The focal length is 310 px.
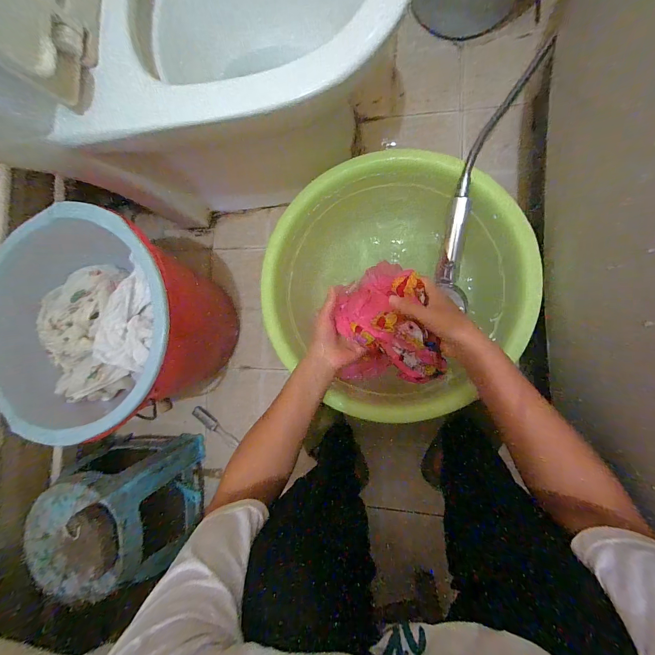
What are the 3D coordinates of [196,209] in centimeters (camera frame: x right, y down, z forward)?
(-30.6, -27.8, 72.1)

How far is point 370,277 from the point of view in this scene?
21.80 inches

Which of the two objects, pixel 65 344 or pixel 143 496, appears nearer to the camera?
pixel 65 344

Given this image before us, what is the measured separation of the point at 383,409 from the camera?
1.782 feet

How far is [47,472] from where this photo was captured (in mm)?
643

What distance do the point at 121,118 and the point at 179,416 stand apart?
0.642 metres

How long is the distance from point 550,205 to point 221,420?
800mm

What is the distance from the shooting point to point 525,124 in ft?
2.156

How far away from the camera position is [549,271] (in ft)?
1.603

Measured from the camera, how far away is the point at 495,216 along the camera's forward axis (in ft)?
1.647

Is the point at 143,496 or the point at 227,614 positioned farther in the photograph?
the point at 143,496

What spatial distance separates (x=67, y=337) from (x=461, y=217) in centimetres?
70.8

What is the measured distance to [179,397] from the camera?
80.0 cm

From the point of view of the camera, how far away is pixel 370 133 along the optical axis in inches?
29.28

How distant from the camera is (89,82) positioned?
40.9 cm

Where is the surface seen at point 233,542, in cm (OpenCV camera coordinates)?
(-8.8, 20.1, 28.7)

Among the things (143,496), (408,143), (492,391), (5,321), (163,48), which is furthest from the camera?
(408,143)

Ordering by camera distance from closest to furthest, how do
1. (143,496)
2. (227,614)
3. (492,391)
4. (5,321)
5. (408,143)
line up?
(227,614) → (492,391) → (5,321) → (143,496) → (408,143)

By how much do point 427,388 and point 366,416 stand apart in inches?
4.62

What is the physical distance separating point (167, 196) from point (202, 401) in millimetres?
495

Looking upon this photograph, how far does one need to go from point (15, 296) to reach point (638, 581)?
2.834ft

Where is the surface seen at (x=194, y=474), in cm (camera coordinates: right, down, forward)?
(-32.4, 35.8, 75.1)
